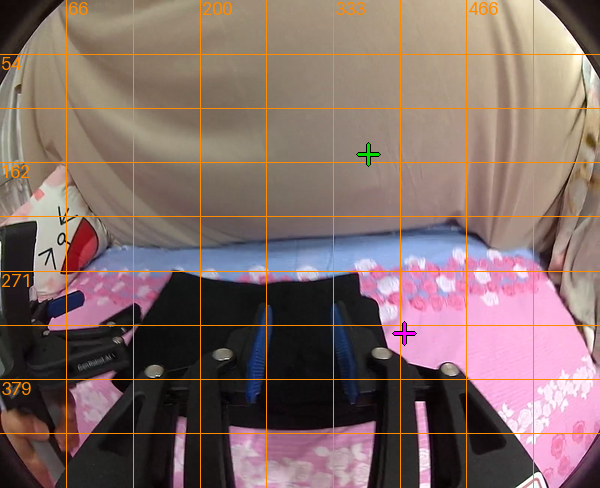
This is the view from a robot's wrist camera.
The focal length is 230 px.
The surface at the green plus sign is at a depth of 11.5 in.
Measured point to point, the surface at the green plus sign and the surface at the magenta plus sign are 9.9 in apart.
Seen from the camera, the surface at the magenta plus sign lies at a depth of 11.1 in.
